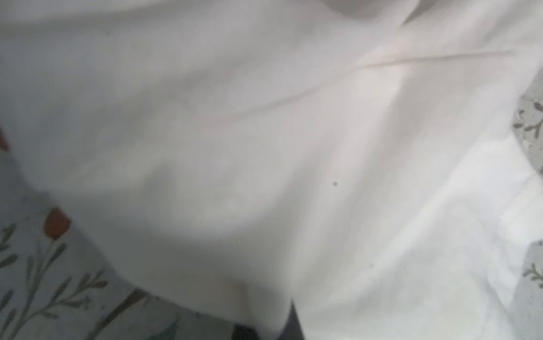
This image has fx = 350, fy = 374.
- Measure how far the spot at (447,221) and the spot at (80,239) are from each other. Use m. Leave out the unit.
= 0.117
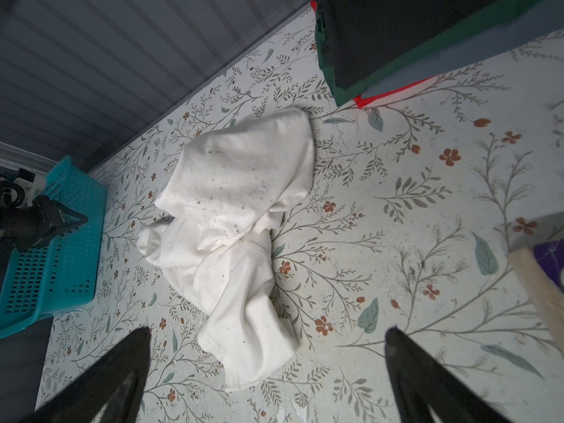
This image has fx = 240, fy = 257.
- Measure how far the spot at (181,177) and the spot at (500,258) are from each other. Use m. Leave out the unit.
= 0.305
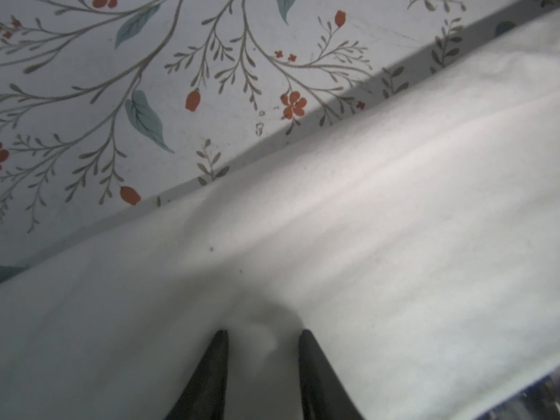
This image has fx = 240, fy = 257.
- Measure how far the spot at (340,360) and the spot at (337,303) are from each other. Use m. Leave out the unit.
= 0.021
